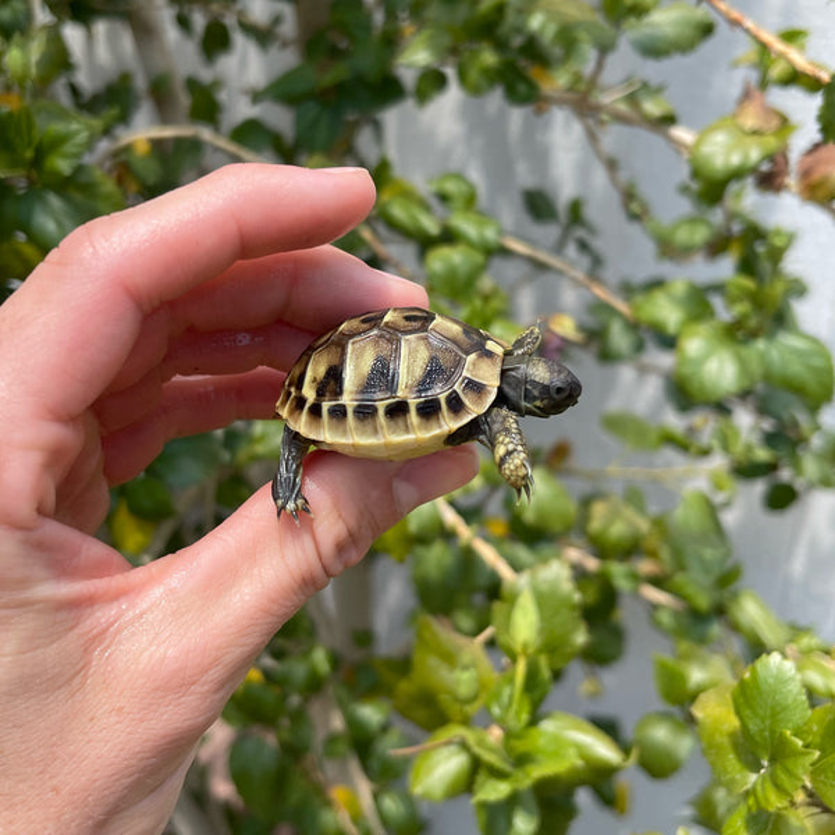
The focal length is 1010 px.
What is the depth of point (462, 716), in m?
0.22
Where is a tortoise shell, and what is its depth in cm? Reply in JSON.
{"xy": [390, 383], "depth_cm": 20.0}
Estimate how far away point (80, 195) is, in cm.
22.1
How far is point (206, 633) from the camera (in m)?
0.18
